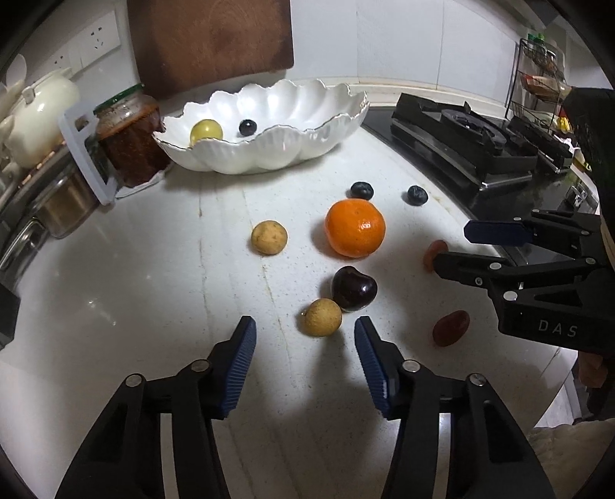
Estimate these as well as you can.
The photo places the spot at (188, 325) at a depth of 15.2 centimetres.
The distance from the spot at (256, 349) to the spot at (289, 400) is 3.8 centimetres.
Judging by eye, the spot at (256, 349) is 14.1 centimetres from the camera.
Seen from the camera, the spot at (300, 59) lies at a depth of 33.3 centimetres.
Depth comparison of the spot at (454, 375) and the spot at (150, 122): the farther is the spot at (150, 122).
The Euclidean distance from the spot at (169, 368) to the spot at (150, 122) measures 30.3 centimetres.
The spot at (169, 368) lies at roughly 13.2 centimetres from the camera.
In camera coordinates, the spot at (289, 400) has a depth of 12.1 centimetres.
